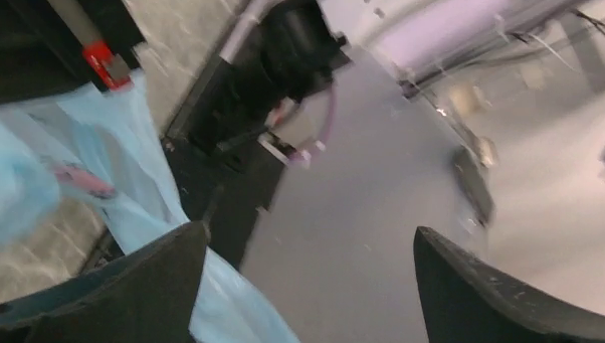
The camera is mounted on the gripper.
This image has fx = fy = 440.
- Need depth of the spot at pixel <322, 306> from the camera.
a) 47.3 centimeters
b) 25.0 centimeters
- a
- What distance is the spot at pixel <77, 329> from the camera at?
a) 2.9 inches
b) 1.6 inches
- a
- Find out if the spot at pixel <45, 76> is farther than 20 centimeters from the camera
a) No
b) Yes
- a
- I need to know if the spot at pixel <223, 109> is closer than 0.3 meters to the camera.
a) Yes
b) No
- b
